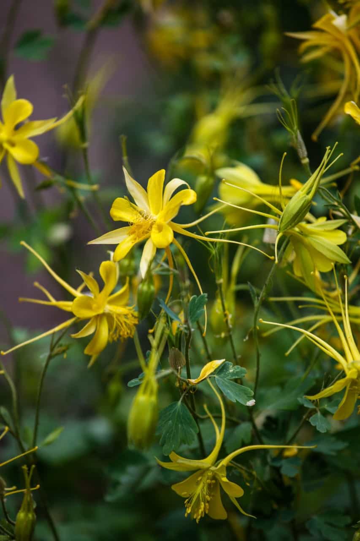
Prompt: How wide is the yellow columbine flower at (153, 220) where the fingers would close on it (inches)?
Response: 1.9 inches

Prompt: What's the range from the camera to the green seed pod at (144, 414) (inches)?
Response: 11.9 inches

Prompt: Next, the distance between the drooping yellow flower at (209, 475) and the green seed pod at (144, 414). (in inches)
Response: 2.2 inches

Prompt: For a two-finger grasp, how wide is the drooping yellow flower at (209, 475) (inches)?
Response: 1.6 inches

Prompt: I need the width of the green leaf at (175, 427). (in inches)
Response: 0.7 inches

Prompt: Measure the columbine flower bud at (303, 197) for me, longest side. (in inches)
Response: 1.7 inches

